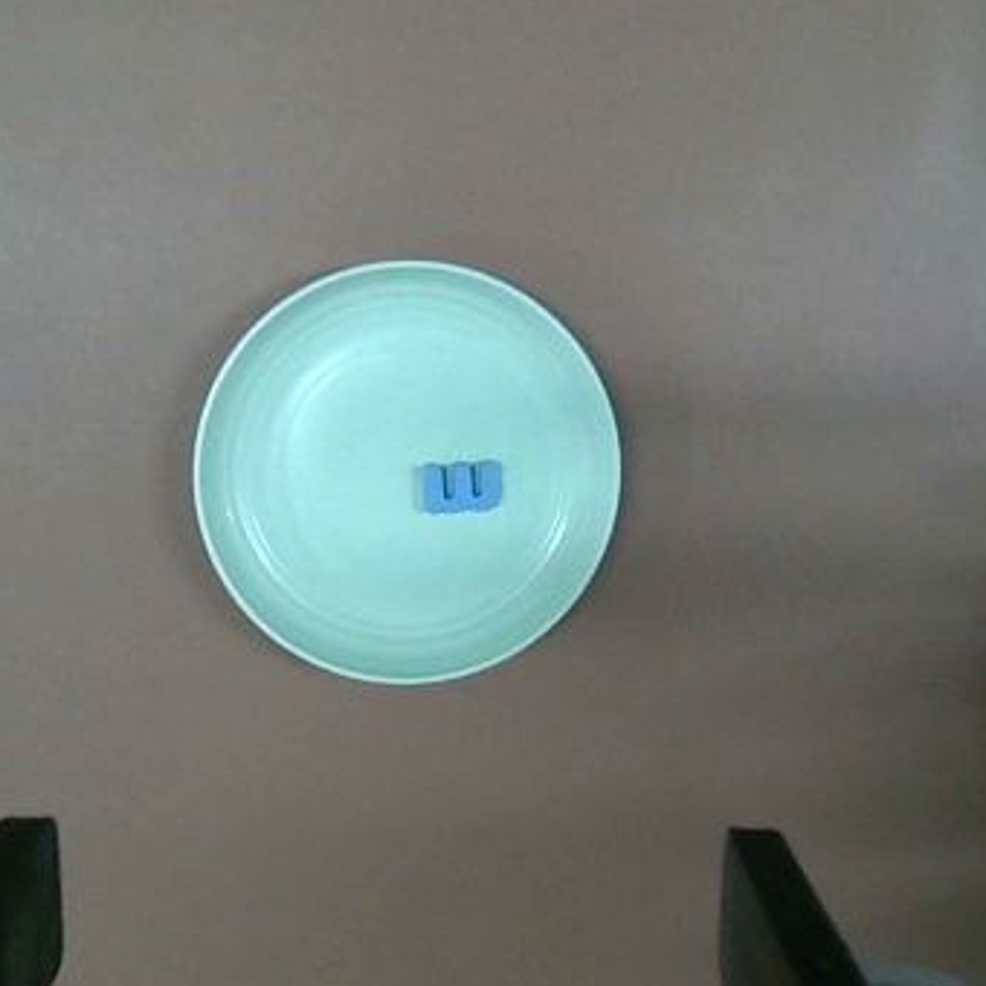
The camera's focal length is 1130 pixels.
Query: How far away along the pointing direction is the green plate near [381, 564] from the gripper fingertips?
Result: 38.4 cm.
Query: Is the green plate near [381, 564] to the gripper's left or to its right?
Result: Left.
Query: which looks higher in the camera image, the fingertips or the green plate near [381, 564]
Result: The green plate near [381, 564].
